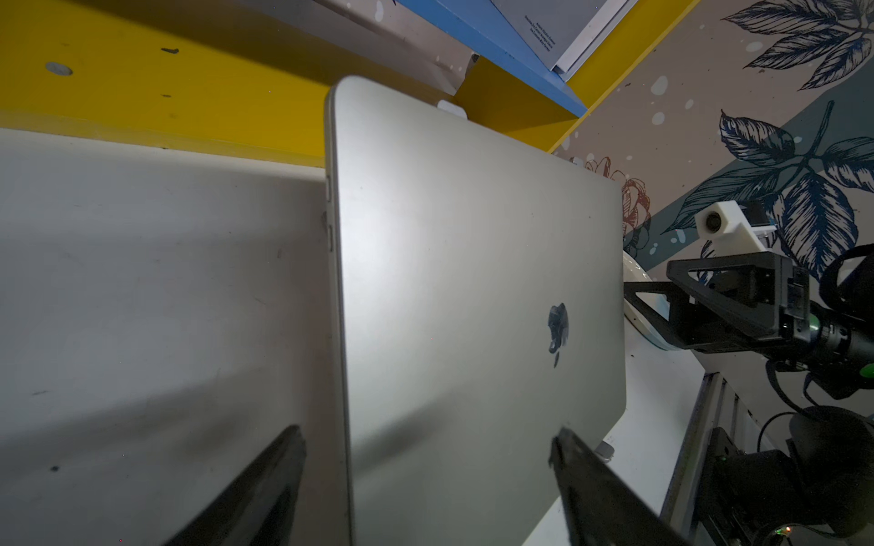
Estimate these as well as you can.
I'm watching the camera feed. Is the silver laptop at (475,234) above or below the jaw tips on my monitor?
The silver laptop at (475,234) appears above the jaw tips in the photo.

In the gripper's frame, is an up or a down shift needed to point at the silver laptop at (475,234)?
For pointing at the silver laptop at (475,234), the required vertical shift in the gripper frame is up.

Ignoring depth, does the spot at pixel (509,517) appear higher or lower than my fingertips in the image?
In the image, the spot at pixel (509,517) appears lower than the fingertips.

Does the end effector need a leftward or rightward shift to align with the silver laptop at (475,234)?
With respect to the fingers, the silver laptop at (475,234) is located on the right.

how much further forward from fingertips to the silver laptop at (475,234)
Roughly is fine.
Only counting the approach direction, the silver laptop at (475,234) is forward of the fingertip plane by 0.07m.

